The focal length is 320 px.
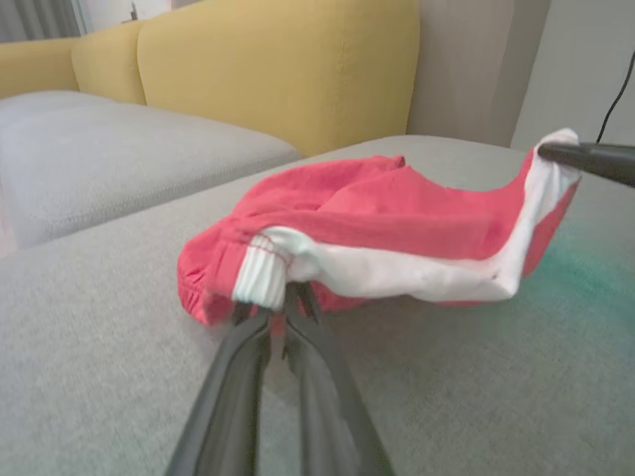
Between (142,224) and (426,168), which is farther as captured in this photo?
(426,168)

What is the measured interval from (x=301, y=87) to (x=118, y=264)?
2.054 ft

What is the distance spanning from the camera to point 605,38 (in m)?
0.811

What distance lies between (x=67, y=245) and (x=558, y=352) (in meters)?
0.395

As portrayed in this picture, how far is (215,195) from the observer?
37.8 centimetres

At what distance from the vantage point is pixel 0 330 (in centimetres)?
18.2

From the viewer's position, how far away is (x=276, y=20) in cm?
73.3

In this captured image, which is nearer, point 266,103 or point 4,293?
point 4,293

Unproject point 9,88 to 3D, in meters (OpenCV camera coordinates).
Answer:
(-1.997, -0.991, 1.849)

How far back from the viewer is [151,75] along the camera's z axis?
4.152 ft

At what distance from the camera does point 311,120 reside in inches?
29.78

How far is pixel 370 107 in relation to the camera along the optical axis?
75.6cm

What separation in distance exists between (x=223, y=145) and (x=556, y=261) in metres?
0.580

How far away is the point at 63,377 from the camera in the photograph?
0.512 ft

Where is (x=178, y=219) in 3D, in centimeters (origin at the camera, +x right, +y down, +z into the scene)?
(-14.2, -1.9, 31.8)

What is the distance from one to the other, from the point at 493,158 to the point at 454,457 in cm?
49.6

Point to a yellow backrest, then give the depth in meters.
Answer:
(278, 67), 0.768 meters

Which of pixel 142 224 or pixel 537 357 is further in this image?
pixel 142 224
